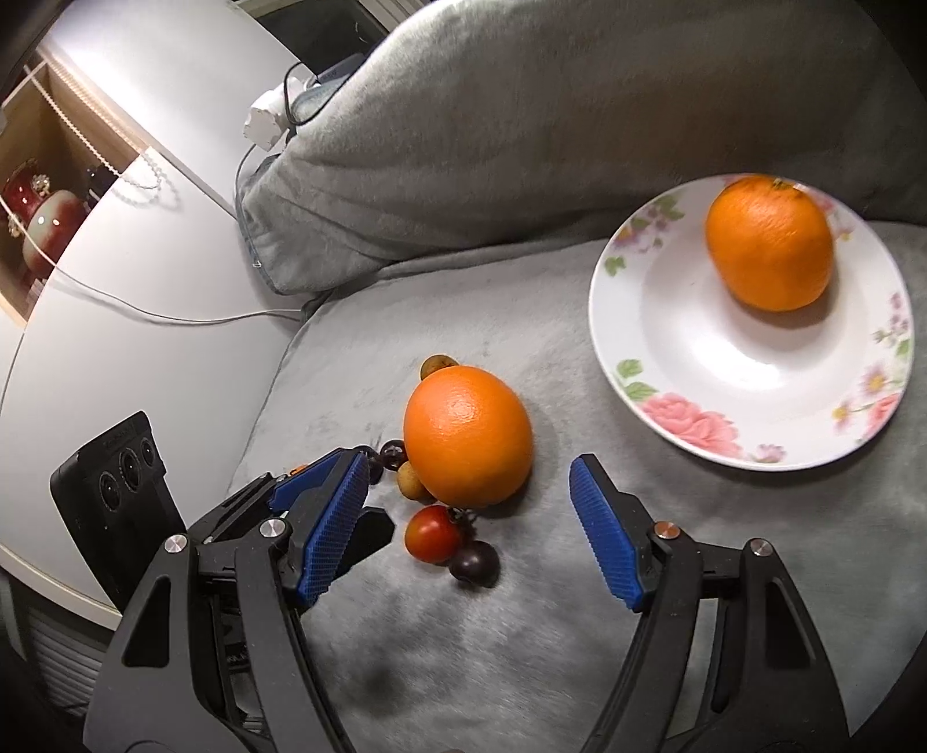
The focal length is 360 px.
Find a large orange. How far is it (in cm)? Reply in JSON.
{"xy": [468, 427], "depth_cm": 15.0}
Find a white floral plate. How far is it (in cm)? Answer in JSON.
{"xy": [738, 385], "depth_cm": 12.8}
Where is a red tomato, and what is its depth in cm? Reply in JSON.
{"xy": [433, 537], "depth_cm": 16.5}
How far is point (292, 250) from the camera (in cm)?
39.6
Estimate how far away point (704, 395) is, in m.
0.131
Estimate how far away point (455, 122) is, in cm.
18.1
